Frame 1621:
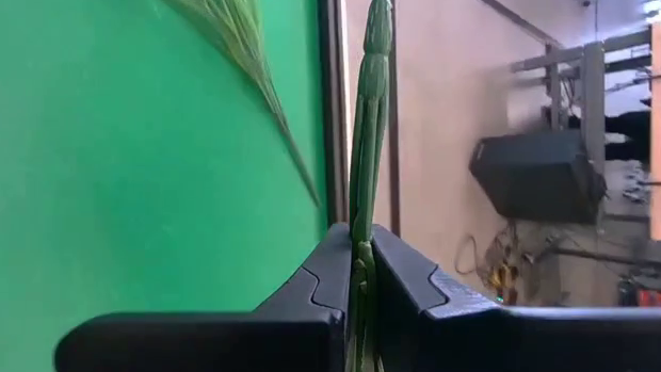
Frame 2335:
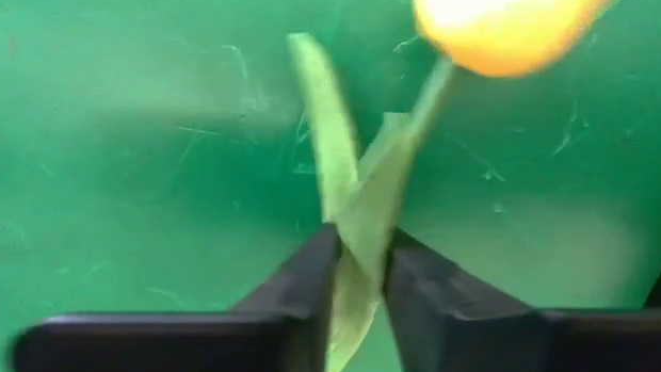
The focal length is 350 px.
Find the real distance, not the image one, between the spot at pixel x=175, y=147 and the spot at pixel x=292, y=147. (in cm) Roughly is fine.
4 cm.

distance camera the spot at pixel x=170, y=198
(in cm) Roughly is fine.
11 cm.

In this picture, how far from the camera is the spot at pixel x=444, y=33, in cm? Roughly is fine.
8 cm.

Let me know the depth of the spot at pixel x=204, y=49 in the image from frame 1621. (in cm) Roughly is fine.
29 cm.

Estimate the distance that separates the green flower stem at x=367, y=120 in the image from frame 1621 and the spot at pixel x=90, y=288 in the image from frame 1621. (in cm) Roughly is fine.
25 cm.

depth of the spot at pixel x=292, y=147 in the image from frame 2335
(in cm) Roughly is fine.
10 cm.

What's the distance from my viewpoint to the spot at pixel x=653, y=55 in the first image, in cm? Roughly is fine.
191 cm.

